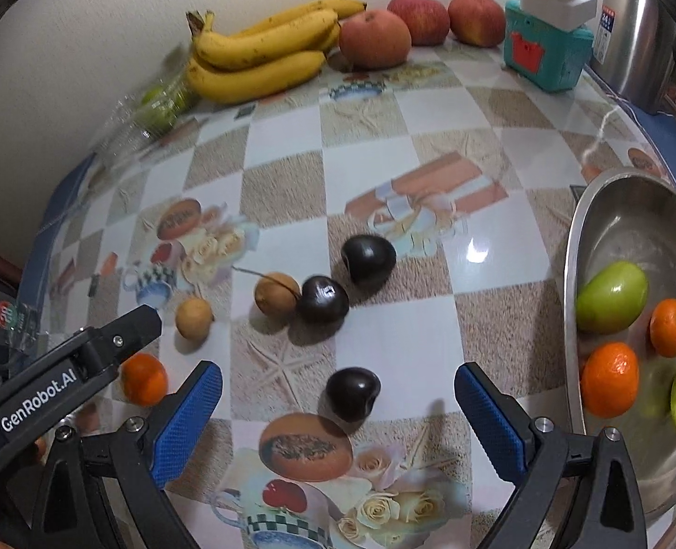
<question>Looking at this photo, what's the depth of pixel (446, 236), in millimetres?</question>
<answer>156</answer>
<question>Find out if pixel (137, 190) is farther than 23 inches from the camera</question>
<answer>no</answer>
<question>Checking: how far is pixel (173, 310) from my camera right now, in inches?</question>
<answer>7.2</answer>
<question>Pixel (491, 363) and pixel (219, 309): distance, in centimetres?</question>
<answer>16.4</answer>
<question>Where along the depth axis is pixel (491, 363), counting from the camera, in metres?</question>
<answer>0.126</answer>
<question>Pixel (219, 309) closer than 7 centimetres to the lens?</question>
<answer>no</answer>
